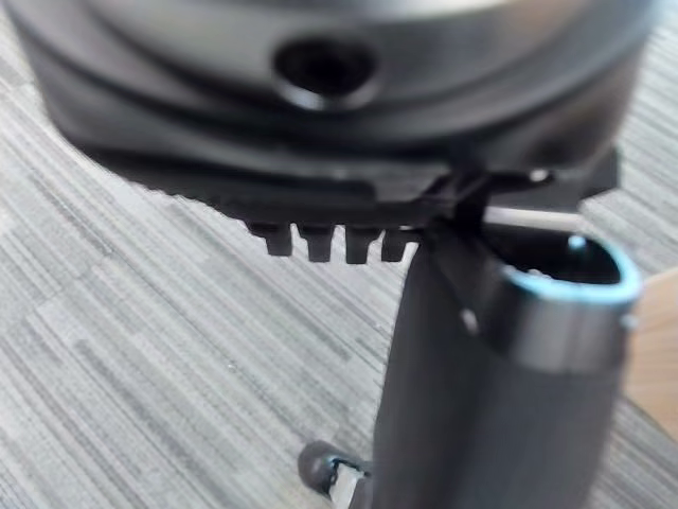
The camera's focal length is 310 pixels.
Input: Measure point <297, 207> to point <283, 316>, straight line.
Options: 18.1 inches | 64.3 inches | 9.6 inches | 34.2 inches
Output: 18.1 inches
Input: Measure point <311, 309> to point <616, 458>, straight line.
Options: 11.6 inches | 21.4 inches
Output: 21.4 inches
Input: Measure point <241, 250> to point <333, 456>, straight line.
Options: 6.3 inches | 13.6 inches | 2.9 inches | 1.3 inches
Output: 13.6 inches
Input: What's the distance from my viewpoint to point <145, 193>?
Options: 21.6 inches | 11.4 inches
Output: 21.6 inches
